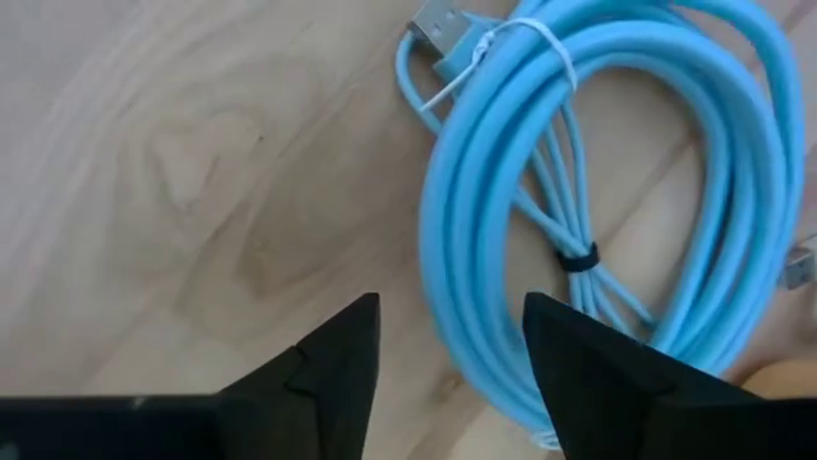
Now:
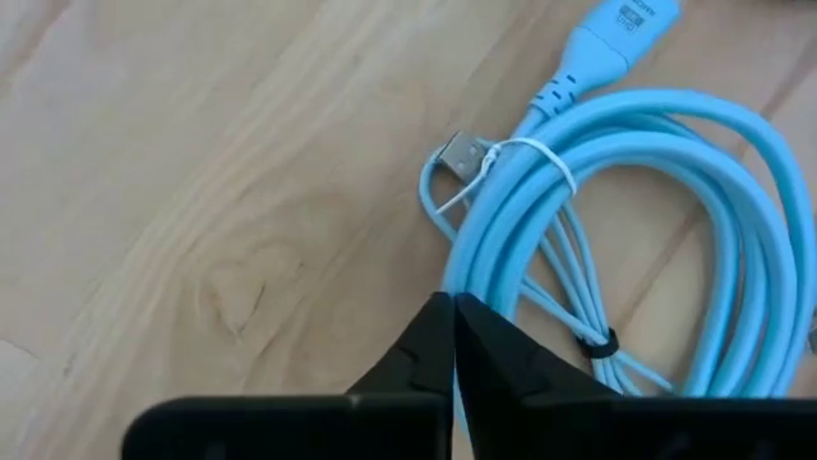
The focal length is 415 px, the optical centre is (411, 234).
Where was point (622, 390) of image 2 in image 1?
[597, 312]
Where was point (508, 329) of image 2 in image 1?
on the gripper
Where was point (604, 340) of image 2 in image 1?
[585, 252]
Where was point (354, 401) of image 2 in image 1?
on the gripper
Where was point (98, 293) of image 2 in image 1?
[17, 145]
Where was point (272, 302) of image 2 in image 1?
[226, 177]
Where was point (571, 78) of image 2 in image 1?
out of view
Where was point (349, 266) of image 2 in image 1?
[315, 145]
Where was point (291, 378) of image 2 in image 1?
[245, 266]
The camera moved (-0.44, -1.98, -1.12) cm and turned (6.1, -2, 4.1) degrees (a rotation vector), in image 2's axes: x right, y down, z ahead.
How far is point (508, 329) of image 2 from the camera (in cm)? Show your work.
In image 1: it moves with the camera, so can't triangulate
Estimated depth ≈ 8.3 cm
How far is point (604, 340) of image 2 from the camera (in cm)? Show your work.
In image 1: (585, 252)
Lens distortion: small
Without the rotation = (585, 252) rotated by (-6.1, 2, -4.1) degrees = (606, 284)
Shift in y = 284 - 340 = -56 px
Pixels from centre = 284 - 234 = 50 px
Depth = (focal length · move down - pixels from centre · move ahead) / shift = (415 · (-1.98) - 50 · (-1.12)) / (-56) = (-821.7 - (-56)) / (-56) = -765.7 / (-56) = 13.7 cm
